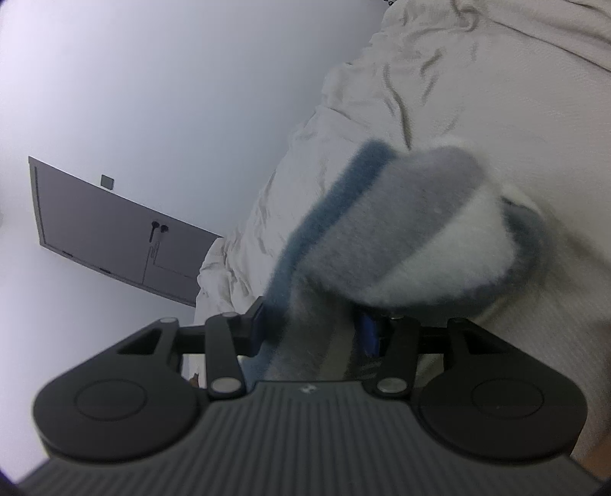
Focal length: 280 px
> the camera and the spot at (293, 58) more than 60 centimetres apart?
Yes
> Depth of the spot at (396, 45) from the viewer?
About 41.9 centimetres
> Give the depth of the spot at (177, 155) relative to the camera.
About 130.5 centimetres
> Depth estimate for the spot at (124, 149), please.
About 122.6 centimetres
